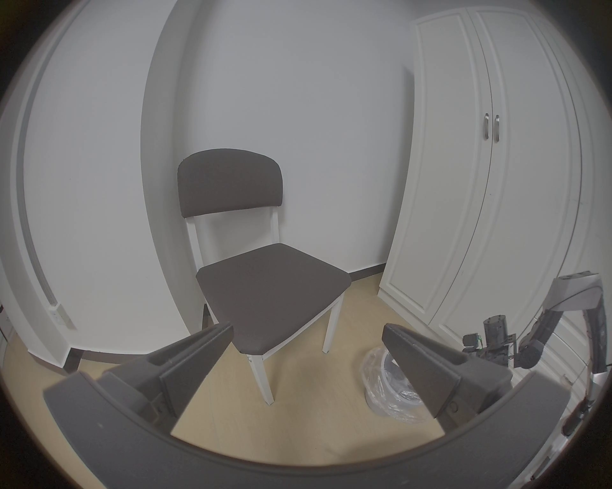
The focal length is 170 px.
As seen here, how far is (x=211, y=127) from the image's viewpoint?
1.633 feet

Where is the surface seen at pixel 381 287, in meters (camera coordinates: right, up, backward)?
(0.508, -0.284, -1.043)

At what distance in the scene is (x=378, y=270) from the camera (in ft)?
4.35

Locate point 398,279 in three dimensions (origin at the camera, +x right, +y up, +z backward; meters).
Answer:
(0.549, -0.195, -0.889)

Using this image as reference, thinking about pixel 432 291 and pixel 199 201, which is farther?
pixel 432 291

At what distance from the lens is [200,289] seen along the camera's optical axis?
76.1 centimetres

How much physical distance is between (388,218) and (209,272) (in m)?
1.16

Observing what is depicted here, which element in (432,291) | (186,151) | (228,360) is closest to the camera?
(186,151)

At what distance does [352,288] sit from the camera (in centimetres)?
115.2

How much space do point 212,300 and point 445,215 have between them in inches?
36.83

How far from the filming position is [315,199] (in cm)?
81.9

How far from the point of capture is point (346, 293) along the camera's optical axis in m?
1.09

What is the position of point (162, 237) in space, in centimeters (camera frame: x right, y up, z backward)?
(-43.4, 2.4, -40.2)

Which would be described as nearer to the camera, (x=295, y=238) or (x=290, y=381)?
(x=290, y=381)

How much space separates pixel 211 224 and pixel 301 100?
0.67 meters

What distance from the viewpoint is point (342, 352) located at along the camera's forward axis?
0.69 m

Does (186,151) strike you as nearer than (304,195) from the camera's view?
Yes

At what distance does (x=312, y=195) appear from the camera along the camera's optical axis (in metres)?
0.81

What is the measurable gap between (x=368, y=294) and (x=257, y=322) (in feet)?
3.13

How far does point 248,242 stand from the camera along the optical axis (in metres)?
0.76

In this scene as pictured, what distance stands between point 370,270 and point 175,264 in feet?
4.16

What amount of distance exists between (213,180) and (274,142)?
33.1cm

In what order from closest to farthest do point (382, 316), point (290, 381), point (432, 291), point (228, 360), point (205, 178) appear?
point (205, 178) < point (290, 381) < point (228, 360) < point (432, 291) < point (382, 316)
